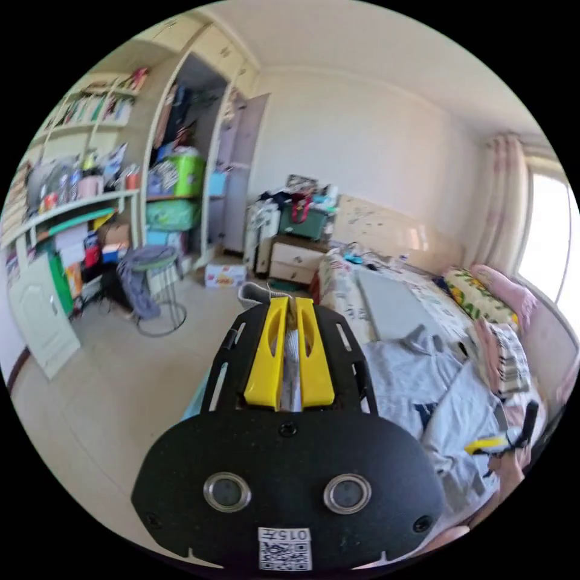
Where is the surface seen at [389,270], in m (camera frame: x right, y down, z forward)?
(0.971, -0.259, 1.532)

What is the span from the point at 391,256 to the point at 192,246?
2.292 meters

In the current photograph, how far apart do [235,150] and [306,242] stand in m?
1.634

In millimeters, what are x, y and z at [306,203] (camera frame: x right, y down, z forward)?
(123, -915, 1535)

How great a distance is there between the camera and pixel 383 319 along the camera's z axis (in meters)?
0.708

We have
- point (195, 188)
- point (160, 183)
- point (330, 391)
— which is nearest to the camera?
point (330, 391)

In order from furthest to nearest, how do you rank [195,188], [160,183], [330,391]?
[195,188], [160,183], [330,391]

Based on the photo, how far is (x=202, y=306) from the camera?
4.374ft

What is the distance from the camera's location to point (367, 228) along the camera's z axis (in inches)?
71.35

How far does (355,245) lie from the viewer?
1.556 metres

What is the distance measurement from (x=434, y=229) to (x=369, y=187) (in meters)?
1.062

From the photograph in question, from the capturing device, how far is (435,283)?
5.107 feet

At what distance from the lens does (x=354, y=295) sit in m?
0.911

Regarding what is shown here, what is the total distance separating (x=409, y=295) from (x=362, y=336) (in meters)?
0.751

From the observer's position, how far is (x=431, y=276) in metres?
1.708

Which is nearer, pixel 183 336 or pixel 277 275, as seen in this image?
pixel 183 336

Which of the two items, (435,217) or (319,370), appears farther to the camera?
(435,217)

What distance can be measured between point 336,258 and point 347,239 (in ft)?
2.043

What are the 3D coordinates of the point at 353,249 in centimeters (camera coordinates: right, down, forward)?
(58.3, -45.4, 154.4)

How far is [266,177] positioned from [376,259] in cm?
161.5

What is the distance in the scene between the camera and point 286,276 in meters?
1.721

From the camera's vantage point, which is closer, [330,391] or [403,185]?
[330,391]

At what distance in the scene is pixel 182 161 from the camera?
1.053 metres
